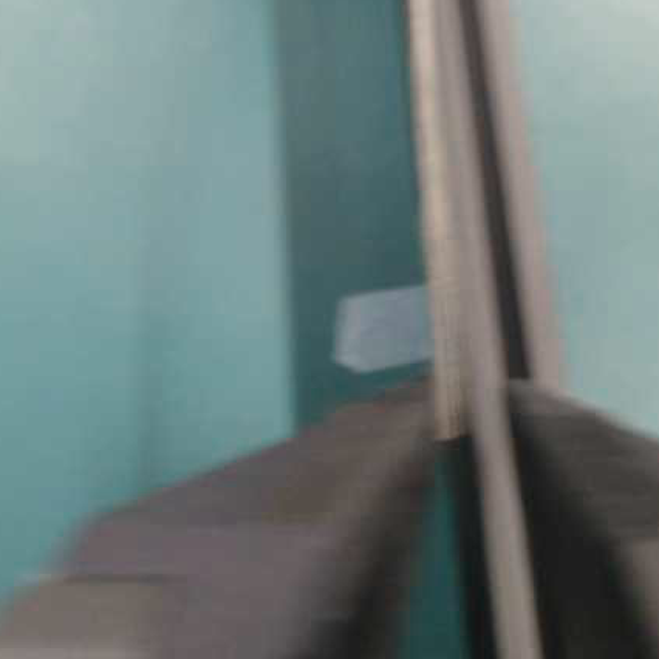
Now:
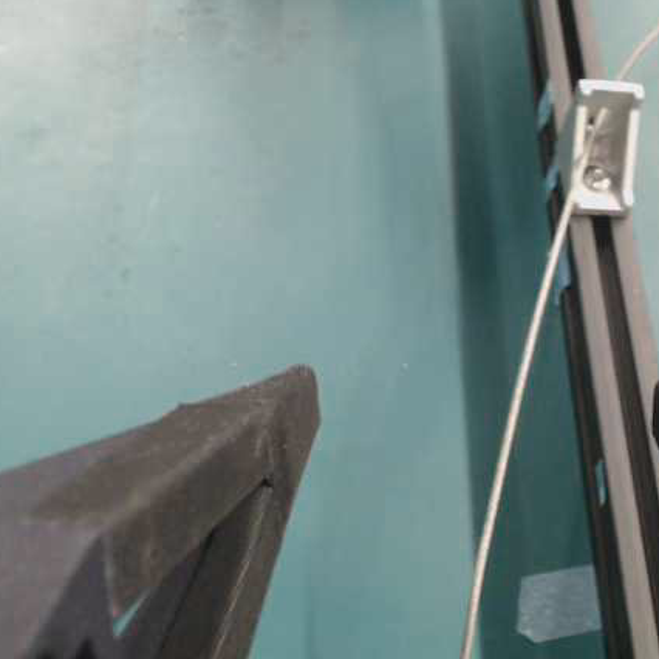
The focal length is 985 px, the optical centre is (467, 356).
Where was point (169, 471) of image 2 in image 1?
on the gripper
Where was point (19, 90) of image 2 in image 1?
out of view
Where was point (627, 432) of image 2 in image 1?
[468, 116]
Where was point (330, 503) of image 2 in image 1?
[102, 209]
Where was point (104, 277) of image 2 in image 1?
out of view
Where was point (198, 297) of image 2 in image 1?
out of view
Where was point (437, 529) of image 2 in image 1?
[239, 242]
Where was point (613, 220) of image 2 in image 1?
out of view
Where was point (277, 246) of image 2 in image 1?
out of view
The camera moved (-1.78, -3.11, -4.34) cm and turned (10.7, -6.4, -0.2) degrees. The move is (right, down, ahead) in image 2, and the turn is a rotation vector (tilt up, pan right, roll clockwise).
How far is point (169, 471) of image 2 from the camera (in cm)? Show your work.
Match in image 1: it moves with the camera, so can't triangulate
Estimated depth ≈ 10.6 cm
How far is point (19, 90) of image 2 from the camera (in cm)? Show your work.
Match in image 1: out of view, so can't triangulate
Estimated depth ≈ 32.3 cm
